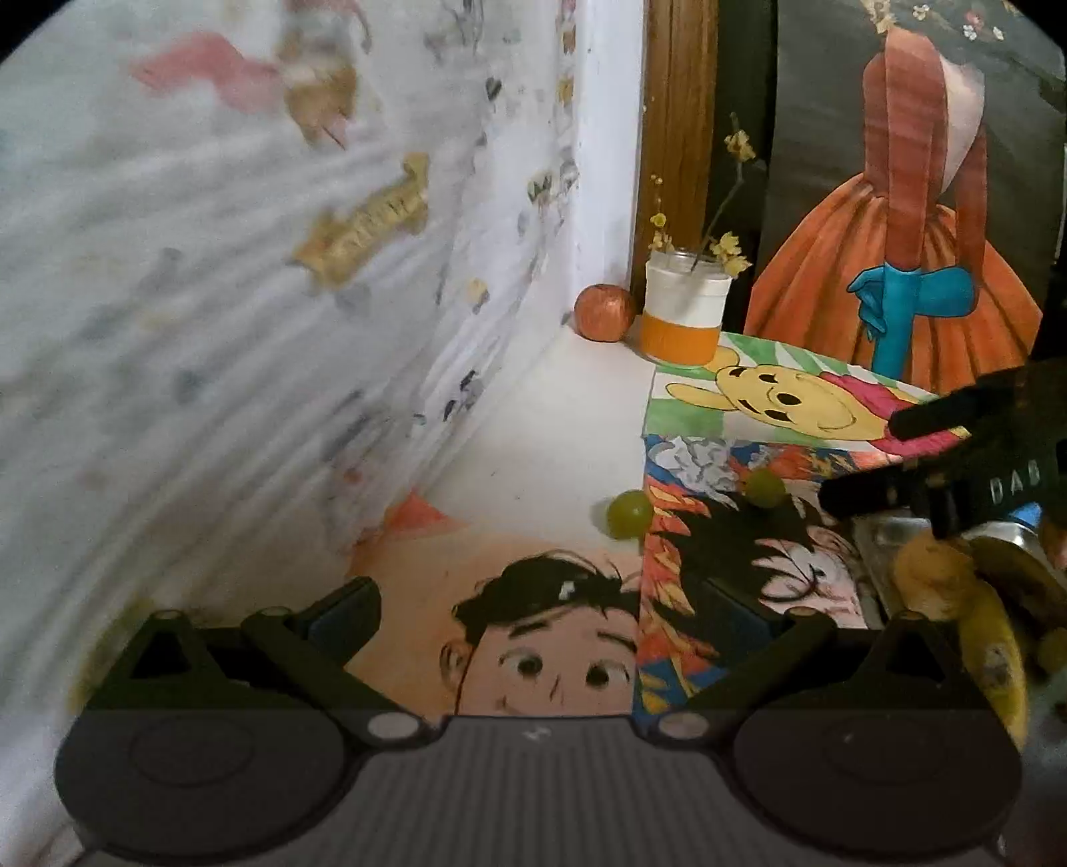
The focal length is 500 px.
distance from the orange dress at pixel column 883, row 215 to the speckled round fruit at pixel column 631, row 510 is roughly 0.716 metres
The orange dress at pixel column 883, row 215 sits 0.565 metres from the camera.
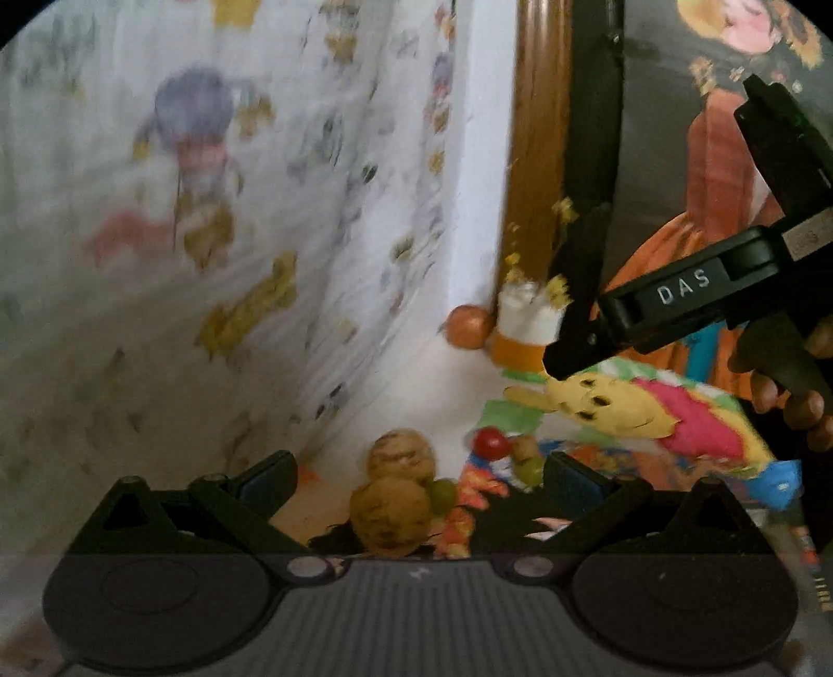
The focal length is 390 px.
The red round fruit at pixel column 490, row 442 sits 0.332 metres from the camera.
